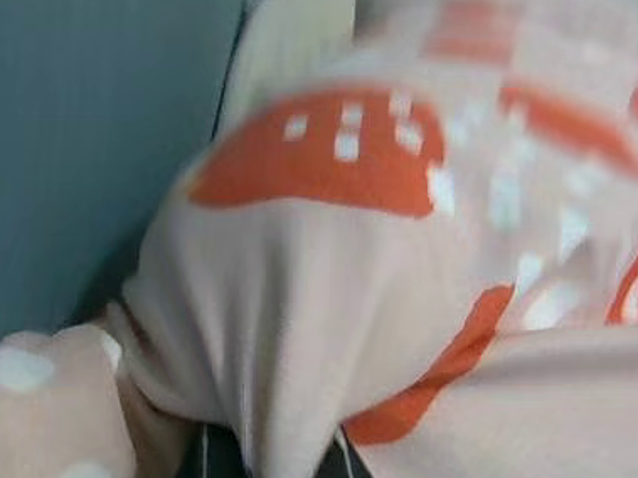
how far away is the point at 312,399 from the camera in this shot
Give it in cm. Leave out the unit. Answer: 8.4
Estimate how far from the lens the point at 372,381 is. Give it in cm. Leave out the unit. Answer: 9.7
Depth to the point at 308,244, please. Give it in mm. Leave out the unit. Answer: 98
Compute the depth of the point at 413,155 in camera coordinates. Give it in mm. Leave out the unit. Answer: 124
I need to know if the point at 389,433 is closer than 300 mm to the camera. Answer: Yep.
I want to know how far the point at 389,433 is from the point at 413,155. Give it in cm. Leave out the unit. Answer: 4.8
